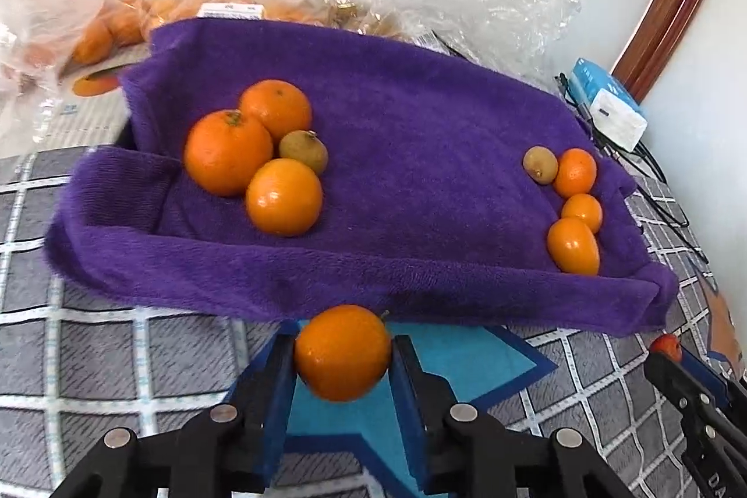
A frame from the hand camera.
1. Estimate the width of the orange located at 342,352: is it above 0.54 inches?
yes
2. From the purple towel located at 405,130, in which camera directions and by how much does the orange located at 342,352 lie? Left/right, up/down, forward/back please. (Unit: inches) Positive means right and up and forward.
[-1.7, -4.4, -4.9]
